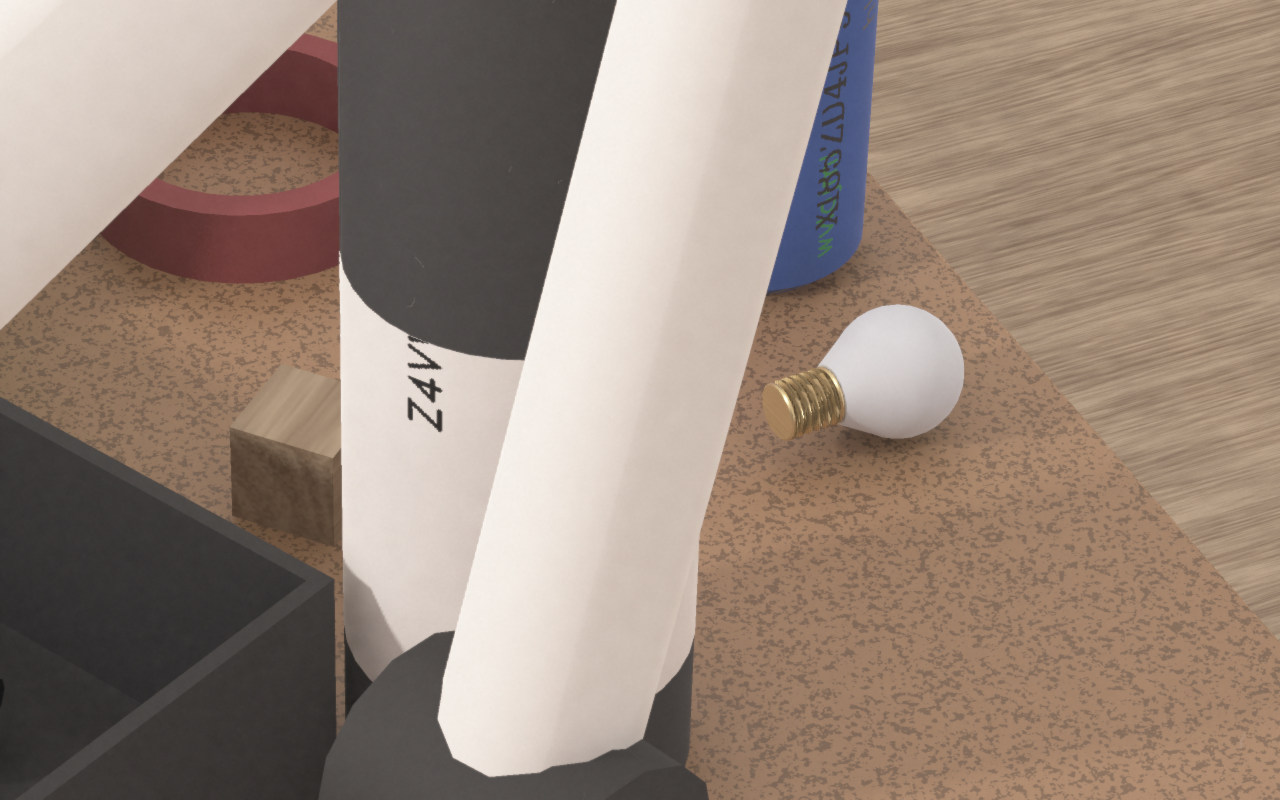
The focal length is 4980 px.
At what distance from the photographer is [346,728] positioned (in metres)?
1.085

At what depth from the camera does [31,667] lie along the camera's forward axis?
128.2cm

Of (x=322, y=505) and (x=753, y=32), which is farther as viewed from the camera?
(x=322, y=505)

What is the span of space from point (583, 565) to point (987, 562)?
0.307 metres

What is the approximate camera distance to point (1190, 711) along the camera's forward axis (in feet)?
4.218

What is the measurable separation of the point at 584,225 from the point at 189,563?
243 millimetres

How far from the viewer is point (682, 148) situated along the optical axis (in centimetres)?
100.4

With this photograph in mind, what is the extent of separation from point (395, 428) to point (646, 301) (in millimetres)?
164

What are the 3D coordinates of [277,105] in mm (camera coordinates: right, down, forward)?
(-108, -88, 1484)

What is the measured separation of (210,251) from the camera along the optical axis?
4.636ft

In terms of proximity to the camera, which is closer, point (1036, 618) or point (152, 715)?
point (152, 715)

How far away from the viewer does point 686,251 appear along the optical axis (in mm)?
1012

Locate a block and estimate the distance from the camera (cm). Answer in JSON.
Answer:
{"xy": [290, 456], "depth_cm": 131.6}

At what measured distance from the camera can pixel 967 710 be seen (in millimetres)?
1284

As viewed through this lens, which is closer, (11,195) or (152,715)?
(11,195)

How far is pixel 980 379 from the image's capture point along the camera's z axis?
1.394 meters

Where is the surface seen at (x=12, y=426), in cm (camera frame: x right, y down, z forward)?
(-15.7, 0.7, 124.9)

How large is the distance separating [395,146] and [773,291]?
314 millimetres
